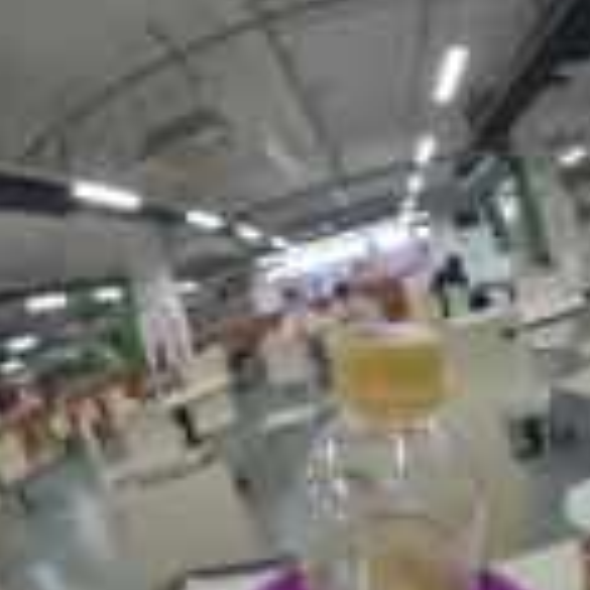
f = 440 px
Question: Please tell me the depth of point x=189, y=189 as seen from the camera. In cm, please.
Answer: 668.2

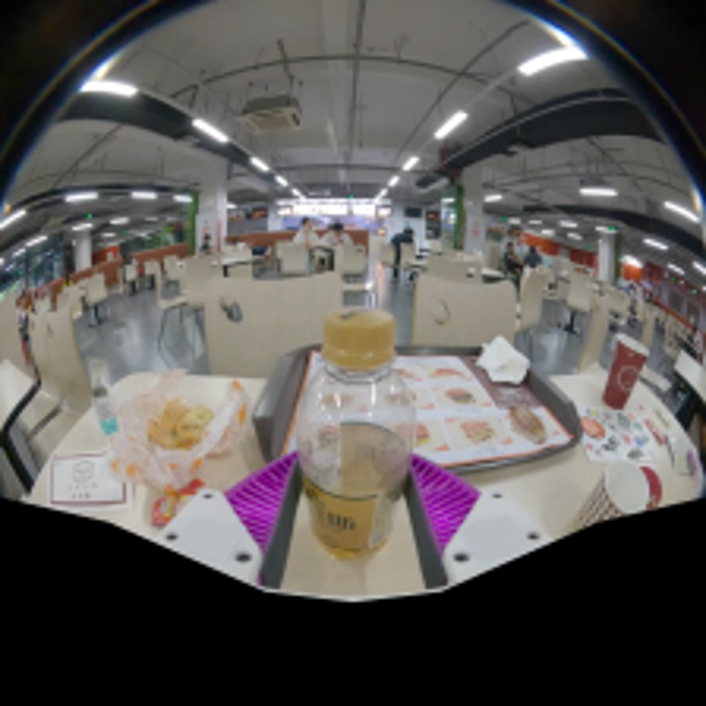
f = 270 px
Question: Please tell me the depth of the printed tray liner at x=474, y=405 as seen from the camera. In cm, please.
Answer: 35.2

